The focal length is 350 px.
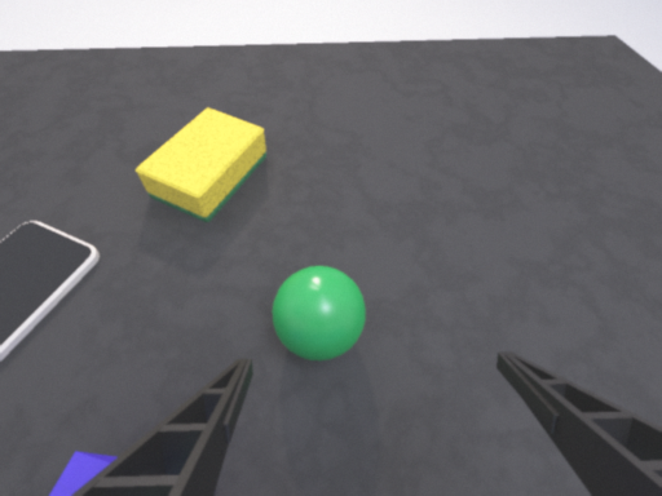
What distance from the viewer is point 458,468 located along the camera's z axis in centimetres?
19.7

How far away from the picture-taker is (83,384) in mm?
209

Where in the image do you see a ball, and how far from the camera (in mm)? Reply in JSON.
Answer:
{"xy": [318, 313], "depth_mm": 186}

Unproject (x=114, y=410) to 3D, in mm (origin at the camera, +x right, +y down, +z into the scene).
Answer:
(-126, 94, 202)

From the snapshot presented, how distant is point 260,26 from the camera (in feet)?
6.565

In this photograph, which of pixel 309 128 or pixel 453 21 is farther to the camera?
pixel 453 21

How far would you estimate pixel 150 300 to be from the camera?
0.241m

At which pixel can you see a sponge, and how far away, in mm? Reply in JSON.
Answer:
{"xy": [203, 164], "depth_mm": 272}

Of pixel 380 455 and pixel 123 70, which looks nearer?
pixel 380 455

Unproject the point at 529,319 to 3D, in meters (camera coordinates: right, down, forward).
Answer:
(0.144, 0.052, 0.252)

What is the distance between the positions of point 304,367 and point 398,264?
10.6 cm

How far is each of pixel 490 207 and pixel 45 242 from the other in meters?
0.356

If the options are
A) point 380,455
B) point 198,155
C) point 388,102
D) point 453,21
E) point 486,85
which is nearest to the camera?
point 380,455

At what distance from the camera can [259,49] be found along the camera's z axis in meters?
0.436

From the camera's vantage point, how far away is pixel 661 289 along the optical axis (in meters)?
0.274

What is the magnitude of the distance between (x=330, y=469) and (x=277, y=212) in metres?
0.188

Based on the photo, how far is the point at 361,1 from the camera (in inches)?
89.51

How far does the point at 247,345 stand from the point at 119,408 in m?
0.079

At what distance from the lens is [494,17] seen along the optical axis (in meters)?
2.274
